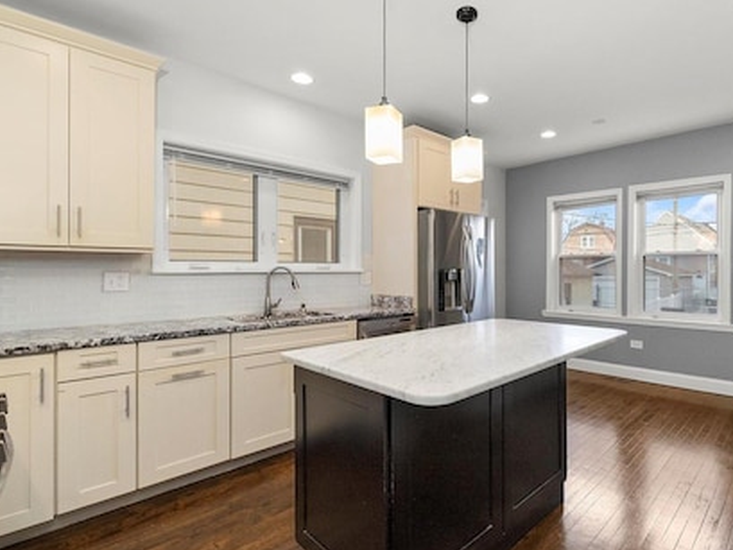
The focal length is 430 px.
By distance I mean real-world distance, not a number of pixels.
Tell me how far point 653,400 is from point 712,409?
475mm

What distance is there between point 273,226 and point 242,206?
0.87 ft

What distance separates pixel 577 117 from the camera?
3.69 meters

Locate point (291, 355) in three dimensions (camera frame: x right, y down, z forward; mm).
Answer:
(-265, 314, 1767)

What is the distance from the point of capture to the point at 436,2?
226 centimetres

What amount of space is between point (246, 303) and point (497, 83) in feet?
8.24

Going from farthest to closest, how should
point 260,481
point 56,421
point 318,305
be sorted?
point 318,305
point 260,481
point 56,421

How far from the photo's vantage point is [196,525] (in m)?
2.33

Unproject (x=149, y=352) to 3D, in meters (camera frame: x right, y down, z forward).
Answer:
(-1.10, 0.41, 2.57)

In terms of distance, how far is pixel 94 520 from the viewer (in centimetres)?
249

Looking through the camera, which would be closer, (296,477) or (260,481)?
(296,477)

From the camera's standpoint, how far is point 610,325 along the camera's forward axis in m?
4.50

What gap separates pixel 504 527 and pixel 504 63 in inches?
109

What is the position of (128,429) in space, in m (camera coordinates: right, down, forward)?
(-1.18, 0.80, 2.51)

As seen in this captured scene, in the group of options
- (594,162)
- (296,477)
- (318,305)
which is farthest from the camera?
(594,162)

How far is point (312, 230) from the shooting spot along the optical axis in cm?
389

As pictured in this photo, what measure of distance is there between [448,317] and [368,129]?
7.41 ft

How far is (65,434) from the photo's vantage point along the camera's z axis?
7.74 ft

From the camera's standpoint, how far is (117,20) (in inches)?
108

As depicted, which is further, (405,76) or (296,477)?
(405,76)

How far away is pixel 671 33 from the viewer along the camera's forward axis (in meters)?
2.29

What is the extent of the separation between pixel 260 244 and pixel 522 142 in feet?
9.61
